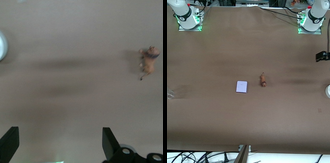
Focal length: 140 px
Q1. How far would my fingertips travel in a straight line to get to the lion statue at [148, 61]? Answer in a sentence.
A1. From the fingertips, the distance to the lion statue at [148, 61] comes to 0.404m.

